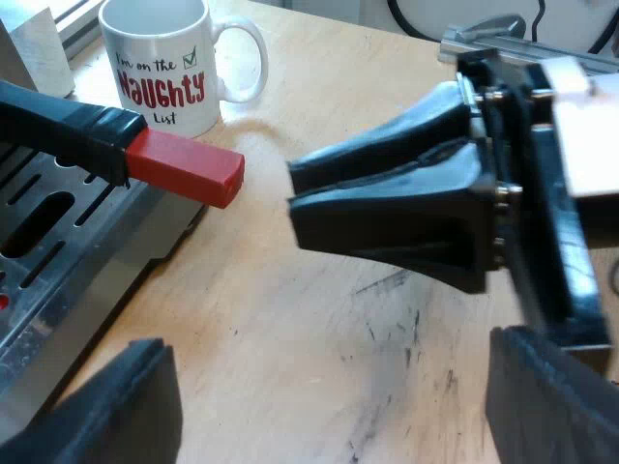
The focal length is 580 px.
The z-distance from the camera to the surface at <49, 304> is 31 centimeters.
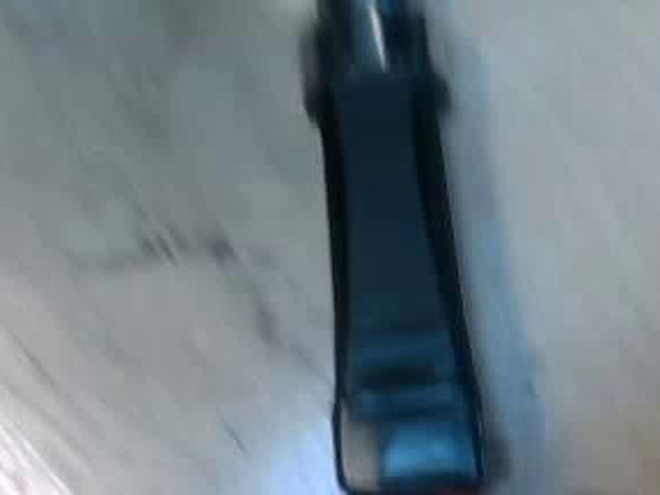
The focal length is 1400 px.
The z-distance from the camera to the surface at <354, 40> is 24 centimeters.
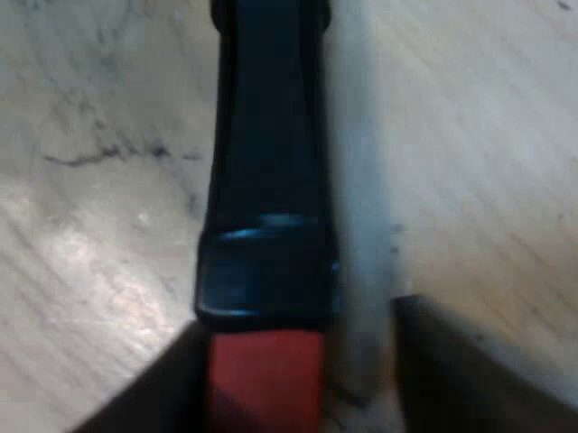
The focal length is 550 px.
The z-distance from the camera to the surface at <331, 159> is 13 centimeters.
